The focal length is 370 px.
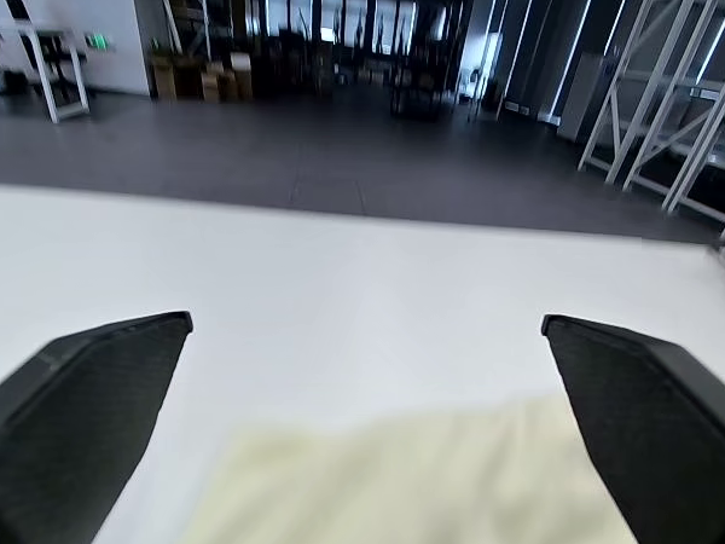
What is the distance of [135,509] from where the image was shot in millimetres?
156

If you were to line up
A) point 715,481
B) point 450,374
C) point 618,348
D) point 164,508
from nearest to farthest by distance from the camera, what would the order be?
point 715,481
point 618,348
point 164,508
point 450,374

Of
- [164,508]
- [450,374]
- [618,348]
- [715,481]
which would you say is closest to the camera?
[715,481]

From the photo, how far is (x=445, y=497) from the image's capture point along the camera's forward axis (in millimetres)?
170

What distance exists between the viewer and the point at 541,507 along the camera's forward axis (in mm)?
172

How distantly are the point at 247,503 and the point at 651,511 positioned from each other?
0.517 ft

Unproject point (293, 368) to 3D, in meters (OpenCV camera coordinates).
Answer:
(-0.044, 0.061, 0.231)

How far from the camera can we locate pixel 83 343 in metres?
0.064

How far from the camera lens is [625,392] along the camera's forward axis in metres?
0.066

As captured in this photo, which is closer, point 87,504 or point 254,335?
point 87,504

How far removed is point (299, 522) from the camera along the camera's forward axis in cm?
15.4

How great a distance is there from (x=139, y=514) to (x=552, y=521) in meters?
0.189

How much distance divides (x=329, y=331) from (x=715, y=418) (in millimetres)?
229

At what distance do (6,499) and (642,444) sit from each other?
0.311ft

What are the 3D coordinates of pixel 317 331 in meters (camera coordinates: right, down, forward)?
(-0.033, 0.043, 0.262)

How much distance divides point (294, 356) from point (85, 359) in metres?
0.181

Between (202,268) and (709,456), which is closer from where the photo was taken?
(709,456)

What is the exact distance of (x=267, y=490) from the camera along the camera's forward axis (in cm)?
16.4

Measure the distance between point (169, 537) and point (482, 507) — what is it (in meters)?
0.140

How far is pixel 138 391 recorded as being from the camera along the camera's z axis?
0.256 feet

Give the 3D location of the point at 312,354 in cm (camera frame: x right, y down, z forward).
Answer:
(-3.3, 5.5, 24.2)

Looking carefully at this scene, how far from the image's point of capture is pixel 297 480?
16.9cm

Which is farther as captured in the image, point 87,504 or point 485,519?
point 485,519
